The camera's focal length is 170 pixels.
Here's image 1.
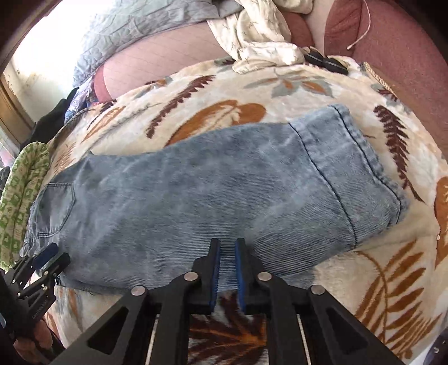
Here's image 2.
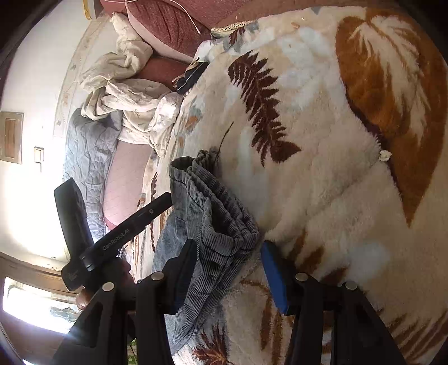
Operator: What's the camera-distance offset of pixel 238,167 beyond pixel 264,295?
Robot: 5.2cm
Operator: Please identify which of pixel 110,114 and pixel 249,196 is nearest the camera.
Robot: pixel 249,196
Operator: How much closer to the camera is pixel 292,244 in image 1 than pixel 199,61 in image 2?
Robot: 18.8cm
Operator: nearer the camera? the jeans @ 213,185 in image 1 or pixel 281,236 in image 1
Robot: pixel 281,236 in image 1
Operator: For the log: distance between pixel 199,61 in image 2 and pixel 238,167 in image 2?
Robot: 32.0cm
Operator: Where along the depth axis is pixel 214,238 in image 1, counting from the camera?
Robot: 11.9cm
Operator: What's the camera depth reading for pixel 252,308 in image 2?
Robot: 11.7cm
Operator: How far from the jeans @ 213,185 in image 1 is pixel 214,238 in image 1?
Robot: 5.6cm
